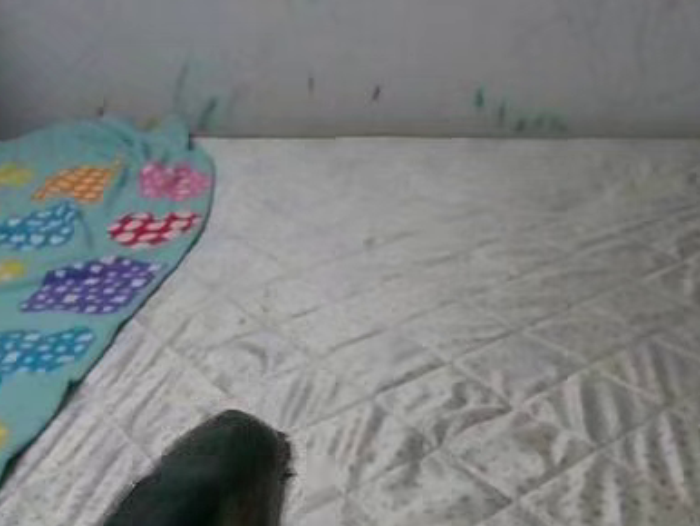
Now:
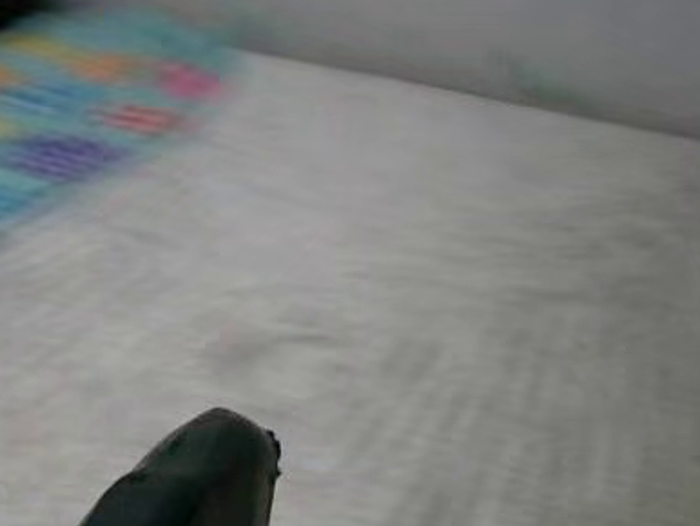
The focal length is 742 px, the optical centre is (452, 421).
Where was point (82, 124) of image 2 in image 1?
[96, 246]
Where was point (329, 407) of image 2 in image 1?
[553, 482]
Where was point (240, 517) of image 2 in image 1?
on the gripper
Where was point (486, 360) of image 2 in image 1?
[661, 395]
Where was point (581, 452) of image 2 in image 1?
out of view
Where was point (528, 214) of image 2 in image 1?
[595, 243]
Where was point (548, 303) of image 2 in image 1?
[674, 326]
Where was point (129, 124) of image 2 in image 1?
[145, 236]
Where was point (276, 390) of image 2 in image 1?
[490, 478]
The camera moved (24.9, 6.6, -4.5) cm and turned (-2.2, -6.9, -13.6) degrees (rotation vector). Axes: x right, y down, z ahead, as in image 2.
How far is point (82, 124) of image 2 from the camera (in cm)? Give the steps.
Match in image 1: (96, 246)
Lens distortion: small
Without the rotation = (96, 246) rotated by (2.2, 6.9, 13.6) degrees = (248, 158)
Disparity in x = 248 − 82 = 166 px
Pixels from centre = 248 − 452 = -204 px
Depth = (focal length × move right − pixels from centre × move ahead) / disparity = (742 × 24.9 − (-204) × (-4.5)) / 166 = (18475.8 − 918) / 166 = 17557.8 / 166 = 105.8 cm
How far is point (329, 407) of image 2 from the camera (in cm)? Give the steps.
Match in image 1: (553, 482)
Lens distortion: small
Without the rotation = (553, 482) rotated by (2.2, 6.9, 13.6) degrees = (630, 488)
Disparity in x = 630 − 329 = 301 px
Pixels from centre = 630 − 452 = 178 px
Depth = (focal length × move right − pixels from centre × move ahead) / disparity = (742 × 24.9 − 178 × (-4.5)) / 301 = (18475.8 − (-801)) / 301 = 19276.8 / 301 = 64.0 cm
